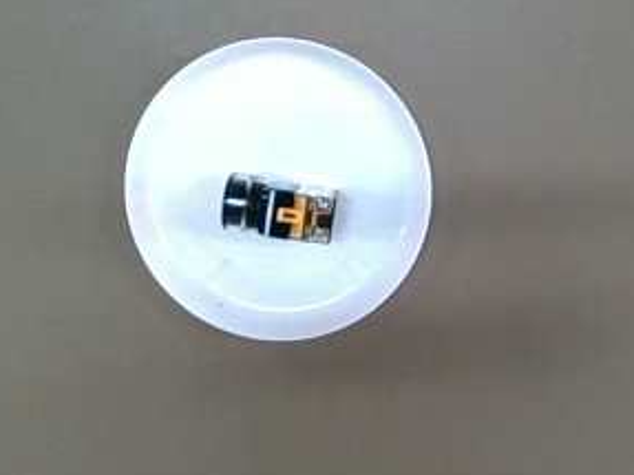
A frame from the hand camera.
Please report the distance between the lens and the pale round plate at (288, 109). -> 53 centimetres
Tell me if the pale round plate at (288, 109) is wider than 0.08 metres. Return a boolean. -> true
